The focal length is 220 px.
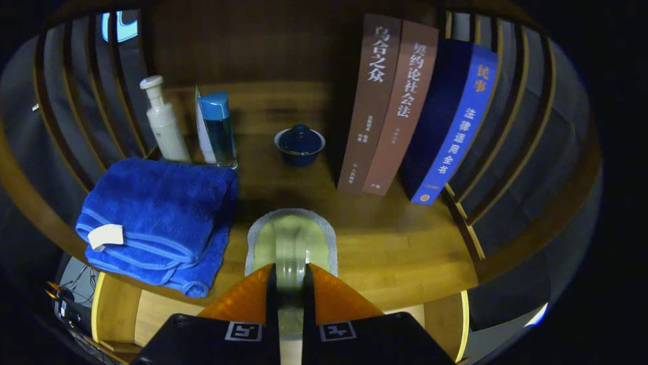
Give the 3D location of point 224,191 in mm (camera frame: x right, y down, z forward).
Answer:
(-111, 12, 226)

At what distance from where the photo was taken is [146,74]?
0.23m

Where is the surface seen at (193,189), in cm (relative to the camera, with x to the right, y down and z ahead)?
(-13.7, 0.9, 20.0)

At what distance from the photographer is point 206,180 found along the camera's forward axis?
0.702 ft

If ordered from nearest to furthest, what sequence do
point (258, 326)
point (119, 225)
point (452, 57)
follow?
point (258, 326), point (119, 225), point (452, 57)

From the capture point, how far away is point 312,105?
359 millimetres

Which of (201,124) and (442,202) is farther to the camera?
(442,202)

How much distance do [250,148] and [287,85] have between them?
0.14 m

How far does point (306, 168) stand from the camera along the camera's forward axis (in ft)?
1.11

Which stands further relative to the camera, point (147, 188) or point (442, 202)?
point (442, 202)

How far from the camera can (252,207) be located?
269 millimetres

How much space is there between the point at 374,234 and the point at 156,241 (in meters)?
0.24

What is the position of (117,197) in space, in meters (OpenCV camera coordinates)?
(-0.229, 0.021, 0.159)

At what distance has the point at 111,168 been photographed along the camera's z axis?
16.8cm

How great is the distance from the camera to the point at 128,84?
203 millimetres

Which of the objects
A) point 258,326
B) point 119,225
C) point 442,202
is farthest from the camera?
point 442,202

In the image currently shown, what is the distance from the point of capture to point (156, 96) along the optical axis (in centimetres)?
20.0

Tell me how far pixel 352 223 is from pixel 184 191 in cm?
20.3

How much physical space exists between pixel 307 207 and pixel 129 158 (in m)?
0.26

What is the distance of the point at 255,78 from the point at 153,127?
0.616 ft

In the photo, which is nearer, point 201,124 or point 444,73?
point 444,73

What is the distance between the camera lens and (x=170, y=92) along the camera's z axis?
297 millimetres

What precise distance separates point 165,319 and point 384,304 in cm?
31.8
